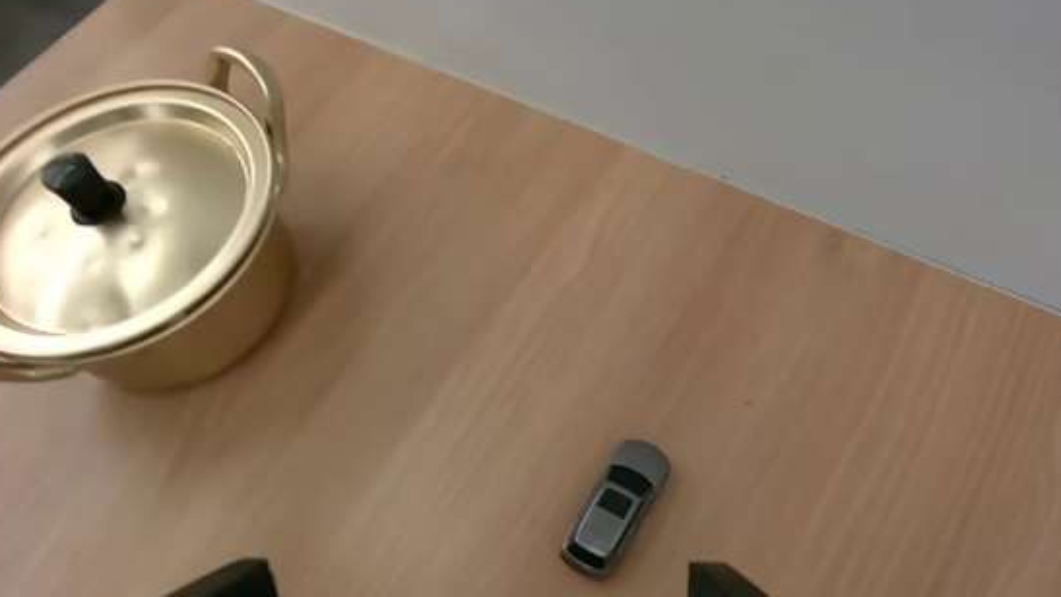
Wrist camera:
Looking through the camera, the black knob is about 13.6 inches away.
Taking its longest dimension, the small grey toy car measures about 2.6 inches.
The black knob at (x=94, y=196) lies at a distance from the pot at (x=117, y=245) of about 0.9 inches.
